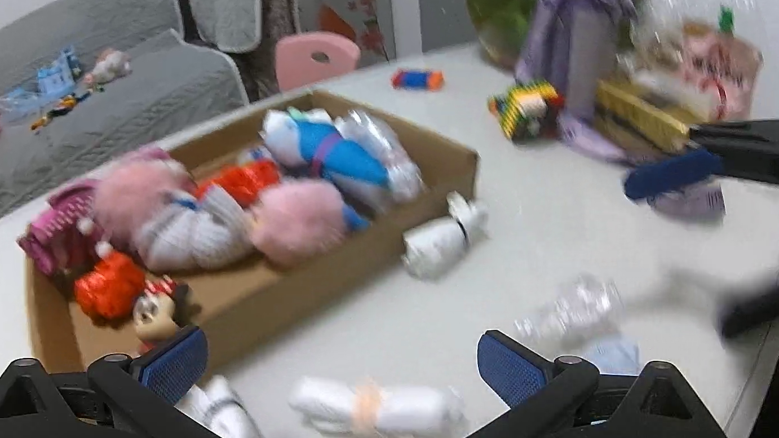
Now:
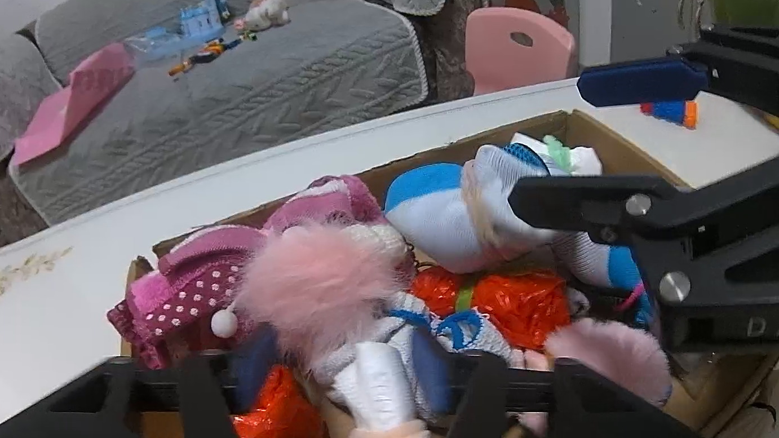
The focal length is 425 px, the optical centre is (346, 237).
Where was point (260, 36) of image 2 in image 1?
[106, 88]
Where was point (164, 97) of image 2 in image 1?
[29, 150]
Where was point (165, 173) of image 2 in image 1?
hidden
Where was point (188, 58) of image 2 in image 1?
[46, 114]
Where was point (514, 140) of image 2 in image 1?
[269, 115]
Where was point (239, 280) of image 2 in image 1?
[92, 200]
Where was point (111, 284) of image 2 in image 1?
[10, 263]
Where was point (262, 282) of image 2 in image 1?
[104, 193]
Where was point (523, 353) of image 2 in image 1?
[247, 204]
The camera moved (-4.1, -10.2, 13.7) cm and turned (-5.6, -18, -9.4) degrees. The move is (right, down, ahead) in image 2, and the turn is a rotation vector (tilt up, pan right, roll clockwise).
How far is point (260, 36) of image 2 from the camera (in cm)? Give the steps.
Same point in image 1: (106, 88)
Lens distortion: too large to triangulate
Depth: about 107.0 cm
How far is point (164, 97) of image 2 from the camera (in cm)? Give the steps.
Same point in image 1: (29, 150)
Lens distortion: too large to triangulate
Depth: about 95.2 cm
